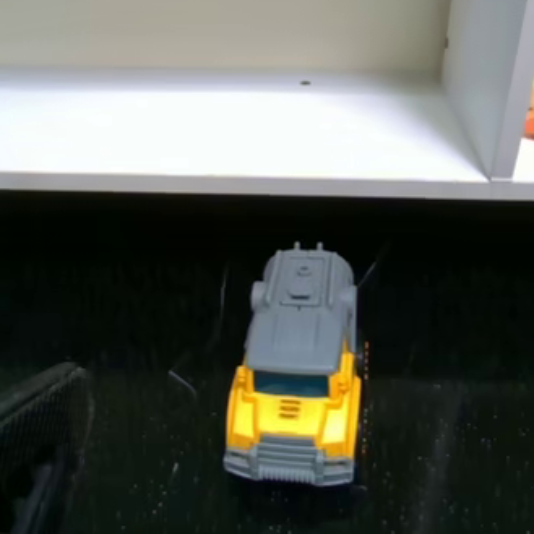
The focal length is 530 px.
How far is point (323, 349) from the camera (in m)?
0.226
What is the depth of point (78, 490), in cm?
24.2
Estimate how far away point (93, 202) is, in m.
0.467
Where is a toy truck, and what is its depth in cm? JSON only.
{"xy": [294, 401], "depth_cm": 22.4}
